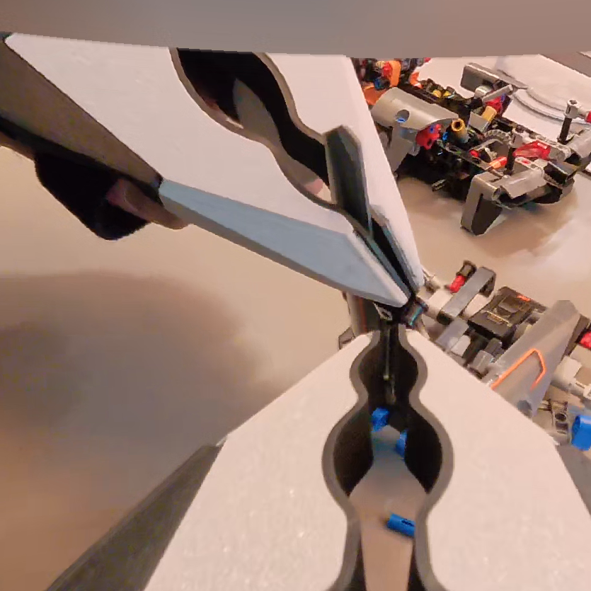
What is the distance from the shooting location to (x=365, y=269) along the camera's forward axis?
5.72 inches

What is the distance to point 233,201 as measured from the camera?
0.140 m

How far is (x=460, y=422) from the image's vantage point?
9.4cm

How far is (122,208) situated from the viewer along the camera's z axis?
0.169m

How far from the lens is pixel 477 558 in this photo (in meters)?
0.067

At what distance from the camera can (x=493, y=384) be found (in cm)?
18.4

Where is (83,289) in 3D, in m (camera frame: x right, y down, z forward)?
(-0.089, 0.001, 0.272)

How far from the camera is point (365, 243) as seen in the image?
0.145 metres

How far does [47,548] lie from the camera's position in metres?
0.178

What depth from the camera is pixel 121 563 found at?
0.073m
